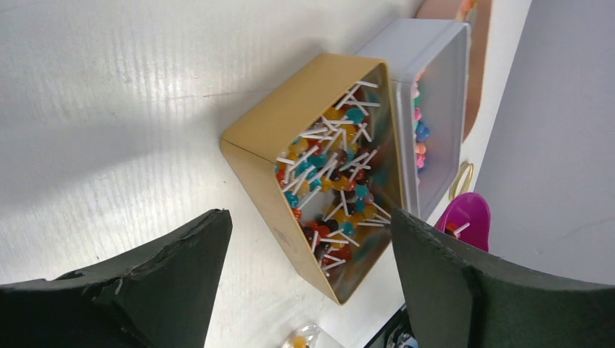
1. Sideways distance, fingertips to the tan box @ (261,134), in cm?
2.7 cm to the left.
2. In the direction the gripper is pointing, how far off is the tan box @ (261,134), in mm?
About 48 mm.
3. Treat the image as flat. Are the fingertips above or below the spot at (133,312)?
Above.
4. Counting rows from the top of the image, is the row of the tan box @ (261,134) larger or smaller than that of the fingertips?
Smaller.
